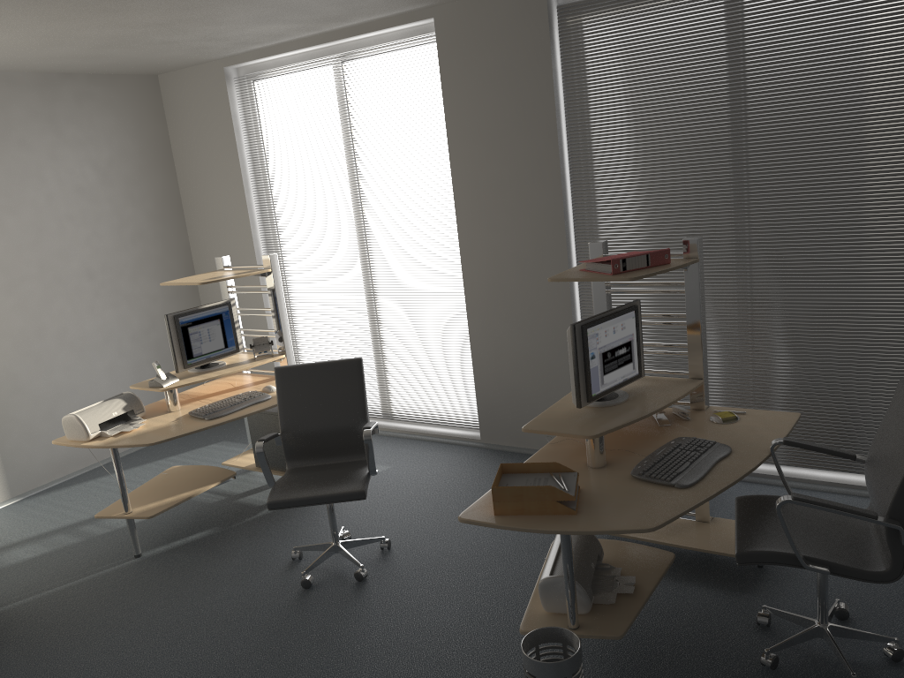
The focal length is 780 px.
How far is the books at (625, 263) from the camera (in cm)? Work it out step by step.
Endpoints: (581, 268), (670, 256)
Real size ≈ 41.5 cm
Size in pixels = √((670 - 581)² + (268 - 256)²) = 90 px
Depth = focal length · real size / size in pixels = 780 · 41.5 / 90 = 359.7 cm
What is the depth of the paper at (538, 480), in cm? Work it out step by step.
Endpoints: (501, 475), (575, 484)
Real size ≈ 28.5 cm
Size in pixels = √((575 - 501)² + (484 - 475)²) = 75 px
Depth = focal length · real size / size in pixels = 780 · 28.5 / 75 = 296.4 cm
